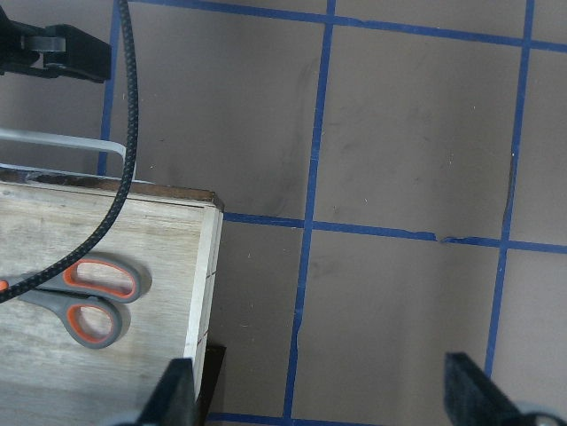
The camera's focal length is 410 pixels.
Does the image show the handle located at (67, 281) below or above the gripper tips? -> In the image, the handle located at (67, 281) is above the gripper tips.
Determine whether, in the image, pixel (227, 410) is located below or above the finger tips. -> Pixel (227, 410) appears below the finger tips in the image.
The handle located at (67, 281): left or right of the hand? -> Going by the photo, left.
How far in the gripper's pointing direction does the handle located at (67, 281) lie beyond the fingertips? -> 19.6 cm.
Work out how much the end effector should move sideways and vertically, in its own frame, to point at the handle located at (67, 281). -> Move 20.2 cm to the left and 2.4 cm down.
